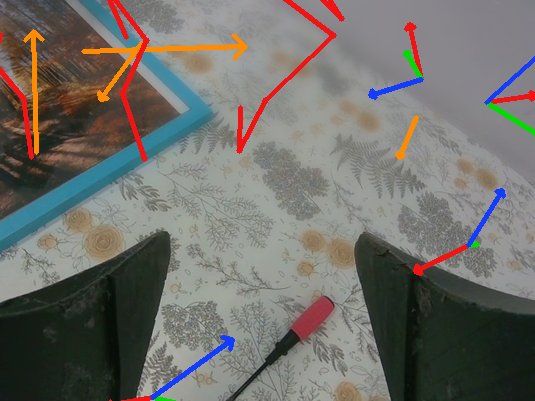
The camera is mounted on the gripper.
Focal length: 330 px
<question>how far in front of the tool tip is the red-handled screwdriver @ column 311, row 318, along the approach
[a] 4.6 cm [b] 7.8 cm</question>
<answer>a</answer>
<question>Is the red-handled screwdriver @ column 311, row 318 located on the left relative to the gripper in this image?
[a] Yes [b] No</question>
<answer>b</answer>
